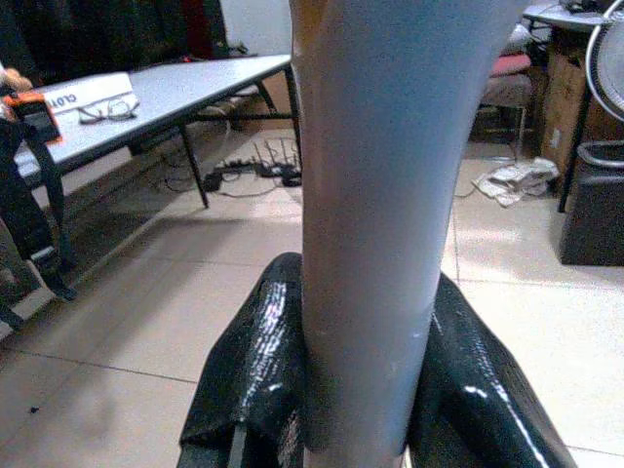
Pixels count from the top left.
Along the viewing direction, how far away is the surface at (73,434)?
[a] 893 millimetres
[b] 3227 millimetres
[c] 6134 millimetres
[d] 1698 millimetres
a
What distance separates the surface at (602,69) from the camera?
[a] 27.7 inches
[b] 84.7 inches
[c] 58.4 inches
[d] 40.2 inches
d
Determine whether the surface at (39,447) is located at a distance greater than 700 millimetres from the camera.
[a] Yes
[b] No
a
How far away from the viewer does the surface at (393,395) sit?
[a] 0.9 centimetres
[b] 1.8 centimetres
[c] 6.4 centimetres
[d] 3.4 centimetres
c
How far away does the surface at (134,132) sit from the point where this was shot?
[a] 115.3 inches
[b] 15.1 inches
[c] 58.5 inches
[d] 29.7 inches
d
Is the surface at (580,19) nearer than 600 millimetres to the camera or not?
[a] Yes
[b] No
b
